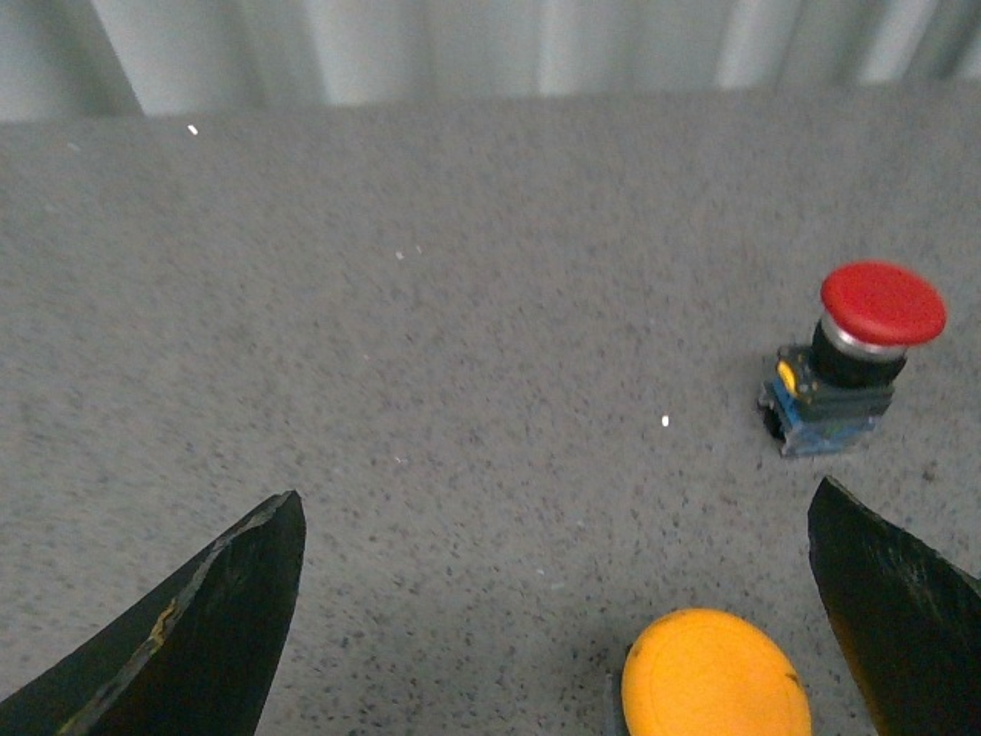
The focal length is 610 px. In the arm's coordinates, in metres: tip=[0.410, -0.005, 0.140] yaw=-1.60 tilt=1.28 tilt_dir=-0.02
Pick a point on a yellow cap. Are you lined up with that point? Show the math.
Yellow cap: at (702, 673)
Spot straight below the gripper: (527, 713)
Error right in the image ≈ 0.035 m
Error up in the image ≈ -0.012 m, ignoring height (the point only appears above the landing spot because of the viewpoint)
Image right, in the arm's axes = (cos(yaw), sin(yaw)) = (cos(-1.60), sin(-1.60)) = (-0.029, -1.000)
Image up, in the arm's axes = (-sin(yaw), cos(yaw)) = (1.000, -0.029)
Move = error right * image right + error up * image up = 0.035 * (-0.029, -1.000) + (-0.012) * (1.000, -0.029) = (-0.013, -0.035) m
Target = tip + move = (0.410, -0.005) + (-0.013, -0.035) = (0.397, -0.040) m
Distance to move = sqrt((-0.013)^2 + (-0.035)^2) = 0.037 m
Lined up (within 0.02 m)? 0.037 >= 0.02, so no
